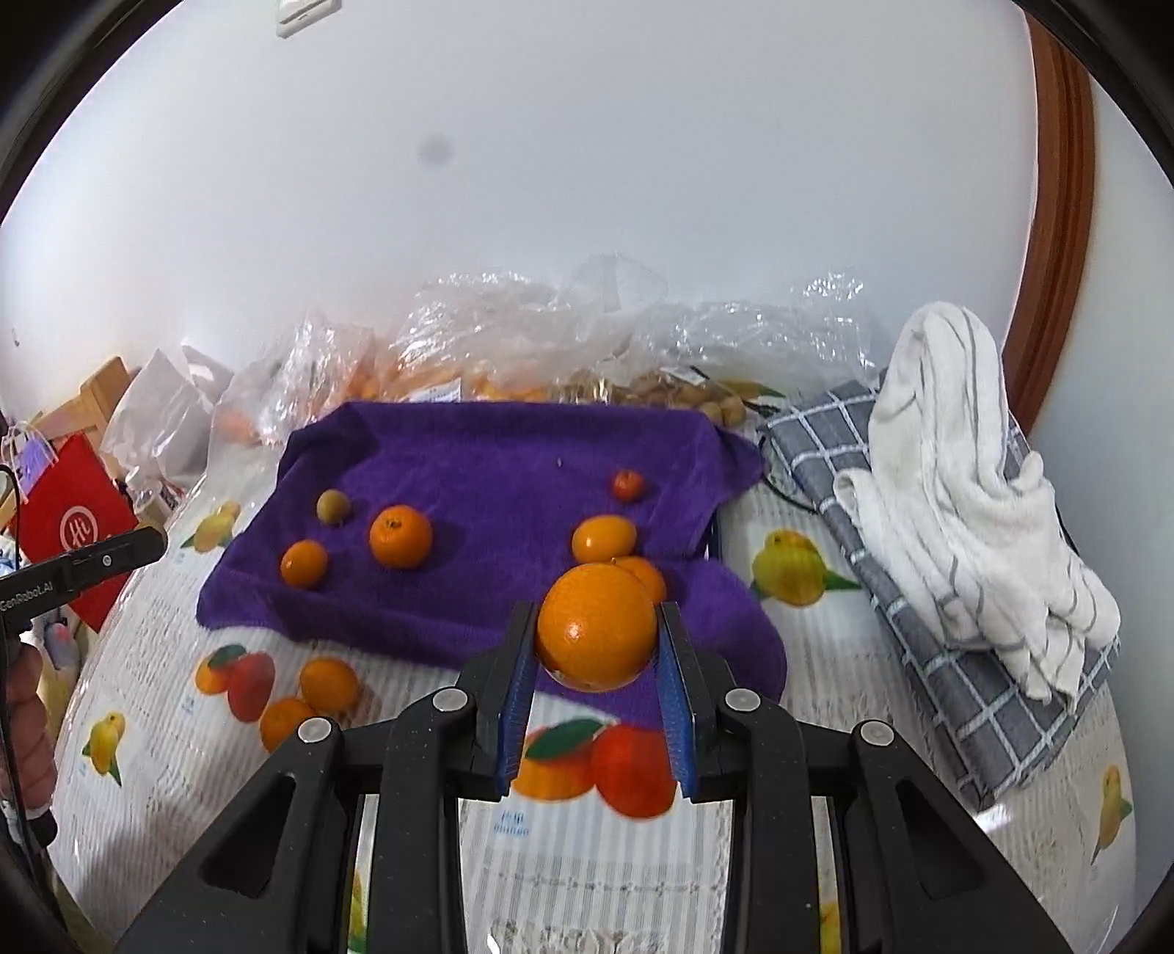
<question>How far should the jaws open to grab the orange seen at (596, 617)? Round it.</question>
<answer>My estimate is 1 inch.</answer>
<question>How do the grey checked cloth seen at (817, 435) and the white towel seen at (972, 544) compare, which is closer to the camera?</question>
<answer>The closer one is the white towel.</answer>
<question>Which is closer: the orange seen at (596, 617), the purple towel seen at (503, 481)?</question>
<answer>The orange is closer.</answer>
